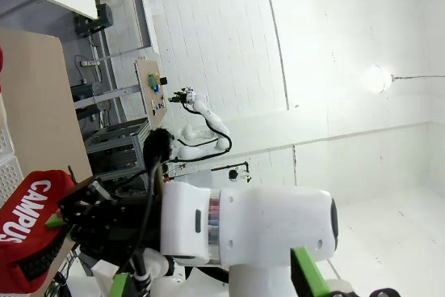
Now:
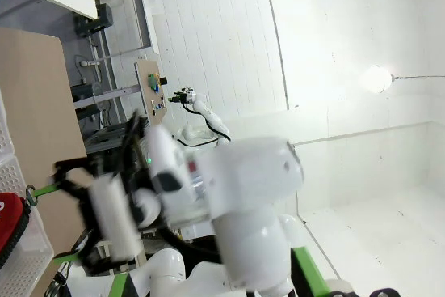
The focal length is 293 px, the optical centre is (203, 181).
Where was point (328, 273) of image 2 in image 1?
[328, 272]
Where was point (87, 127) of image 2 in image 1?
[87, 127]
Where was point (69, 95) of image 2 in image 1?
[70, 95]
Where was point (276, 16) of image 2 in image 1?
[276, 16]
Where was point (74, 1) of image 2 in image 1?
[74, 1]
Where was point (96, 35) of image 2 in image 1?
[96, 35]
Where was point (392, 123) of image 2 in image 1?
[392, 123]
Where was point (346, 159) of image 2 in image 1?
[346, 159]
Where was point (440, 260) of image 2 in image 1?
[440, 260]
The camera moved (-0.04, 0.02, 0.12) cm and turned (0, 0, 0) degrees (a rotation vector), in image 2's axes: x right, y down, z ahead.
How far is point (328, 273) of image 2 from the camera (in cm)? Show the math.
Same point in image 1: (328, 272)
Lens distortion: too large to triangulate
Depth by eye: about 327.4 cm
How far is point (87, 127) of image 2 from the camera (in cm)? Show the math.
Same point in image 1: (87, 127)
Lens distortion: too large to triangulate
Depth by eye: about 294.0 cm
